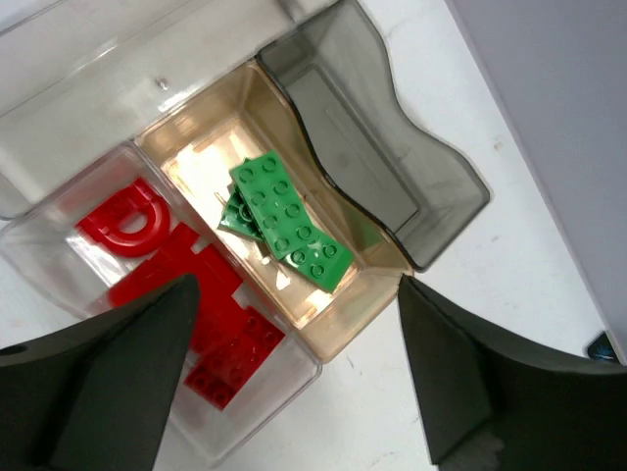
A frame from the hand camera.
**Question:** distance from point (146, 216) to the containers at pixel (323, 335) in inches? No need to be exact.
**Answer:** 5

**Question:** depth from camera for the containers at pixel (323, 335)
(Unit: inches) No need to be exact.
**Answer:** 10

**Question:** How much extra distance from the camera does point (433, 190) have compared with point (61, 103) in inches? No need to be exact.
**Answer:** 2

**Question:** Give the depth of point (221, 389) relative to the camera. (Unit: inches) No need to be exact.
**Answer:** 10

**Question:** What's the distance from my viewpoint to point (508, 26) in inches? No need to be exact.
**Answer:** 12

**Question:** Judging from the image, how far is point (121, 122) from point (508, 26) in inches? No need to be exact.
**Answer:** 12

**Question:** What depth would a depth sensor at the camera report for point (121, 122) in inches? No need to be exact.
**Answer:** 10

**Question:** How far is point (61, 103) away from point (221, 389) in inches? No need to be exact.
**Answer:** 8

